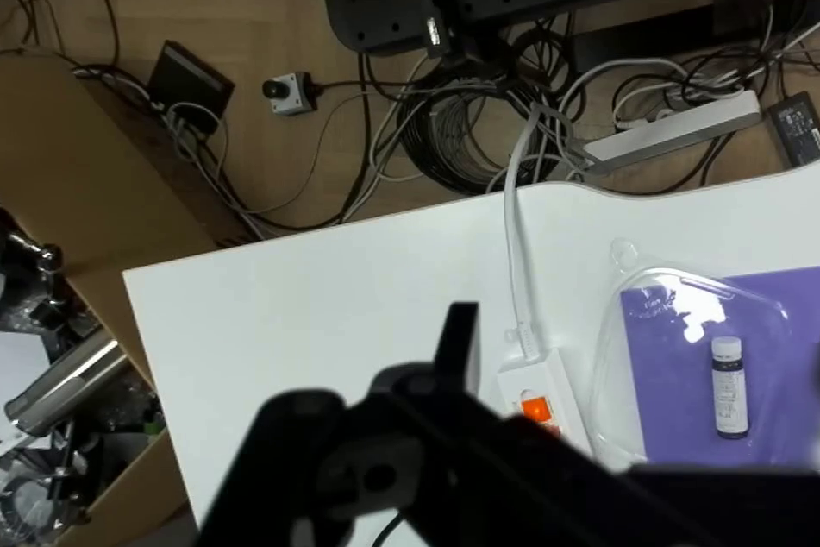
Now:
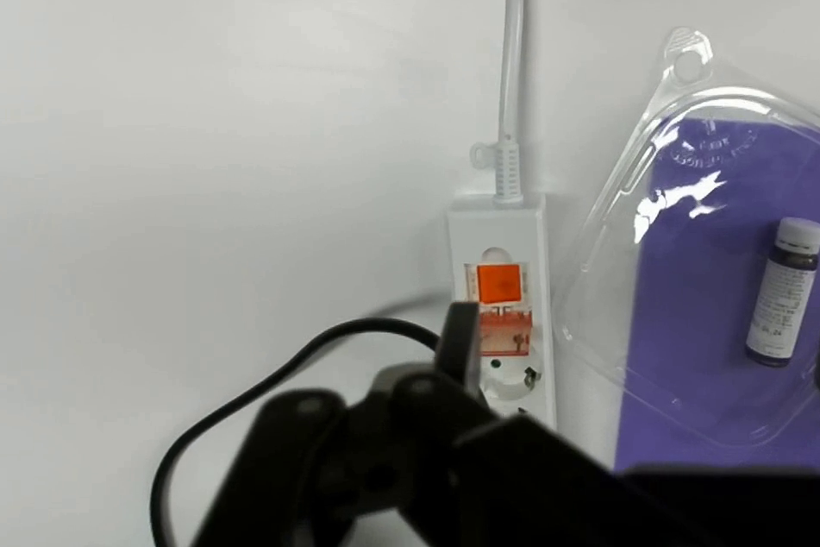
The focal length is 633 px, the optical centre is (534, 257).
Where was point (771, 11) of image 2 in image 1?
[664, 220]
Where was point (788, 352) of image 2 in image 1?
[742, 428]
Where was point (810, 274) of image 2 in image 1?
[738, 373]
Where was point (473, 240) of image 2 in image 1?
[513, 387]
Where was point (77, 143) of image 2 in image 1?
[304, 365]
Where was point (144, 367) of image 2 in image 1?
hidden
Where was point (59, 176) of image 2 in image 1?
[297, 385]
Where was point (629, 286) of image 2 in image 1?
[628, 399]
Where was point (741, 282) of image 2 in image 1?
[699, 385]
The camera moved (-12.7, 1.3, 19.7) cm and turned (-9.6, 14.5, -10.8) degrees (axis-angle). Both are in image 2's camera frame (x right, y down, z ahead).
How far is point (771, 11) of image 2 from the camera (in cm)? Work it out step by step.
In image 1: (664, 220)
Lens distortion: small
Corrected for the turn = (664, 220) rotated by (9.6, -14.5, 10.8) degrees = (518, 124)
Parallax in x = 518 - 771 = -253 px
Pixels from centre = 518 - 534 = -16 px
Depth = (focal length * move right - pixels from centre * move ahead) / parallax = (633 * (-12.7) - (-16) * 19.7) / (-253) = (-8039.1 - (-315.2)) / (-253) = -7723.9 / (-253) = 30.5 cm
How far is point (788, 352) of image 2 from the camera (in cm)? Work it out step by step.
In image 1: (742, 428)
Lens distortion: small
Corrected for the turn = (742, 428) rotated by (9.6, -14.5, 10.8) degrees = (549, 332)
Parallax in x = 549 - 788 = -239 px
Pixels from centre = 549 - 534 = 15 px
Depth = (focal length * move right - pixels from centre * move ahead) / parallax = (633 * (-12.7) - 15 * 19.7) / (-239) = (-8039.1 - 295.5) / (-239) = -8334.6 / (-239) = 34.9 cm
